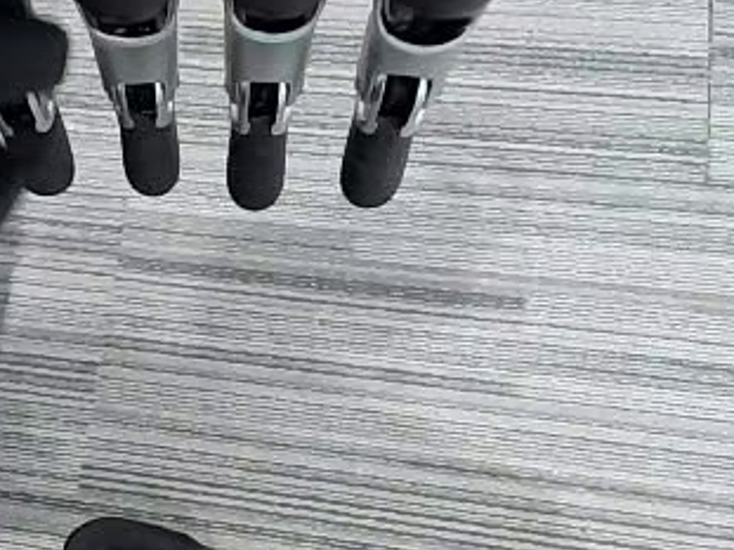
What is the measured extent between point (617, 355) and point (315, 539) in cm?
26.3

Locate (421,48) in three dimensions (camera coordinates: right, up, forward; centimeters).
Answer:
(0.9, 4.0, 14.5)

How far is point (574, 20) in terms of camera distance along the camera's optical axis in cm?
68.6

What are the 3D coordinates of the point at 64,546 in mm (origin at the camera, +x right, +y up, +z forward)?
(-224, -204, 511)

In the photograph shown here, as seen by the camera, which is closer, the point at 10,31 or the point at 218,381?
the point at 10,31

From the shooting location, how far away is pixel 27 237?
0.584 meters

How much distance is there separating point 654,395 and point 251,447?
297 mm

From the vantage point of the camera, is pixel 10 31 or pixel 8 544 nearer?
pixel 10 31

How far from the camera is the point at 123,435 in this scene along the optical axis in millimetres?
543

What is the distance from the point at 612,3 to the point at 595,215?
183 mm

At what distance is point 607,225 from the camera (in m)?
0.636

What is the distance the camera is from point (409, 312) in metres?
0.597

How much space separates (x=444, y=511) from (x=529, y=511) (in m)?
0.060

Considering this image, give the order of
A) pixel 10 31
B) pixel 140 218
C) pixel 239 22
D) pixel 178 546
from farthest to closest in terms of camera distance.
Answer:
pixel 140 218, pixel 178 546, pixel 239 22, pixel 10 31

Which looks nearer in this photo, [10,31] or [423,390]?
[10,31]

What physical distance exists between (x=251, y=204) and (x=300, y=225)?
15.82 inches

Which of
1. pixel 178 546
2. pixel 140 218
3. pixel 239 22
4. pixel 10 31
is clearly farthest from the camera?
pixel 140 218

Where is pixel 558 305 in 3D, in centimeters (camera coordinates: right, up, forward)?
(14.0, -2.6, 61.2)

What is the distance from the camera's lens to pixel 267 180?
200 millimetres

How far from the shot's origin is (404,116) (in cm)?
17.3

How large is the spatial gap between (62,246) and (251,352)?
0.598 feet

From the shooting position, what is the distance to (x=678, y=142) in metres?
0.663

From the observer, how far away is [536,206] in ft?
2.080
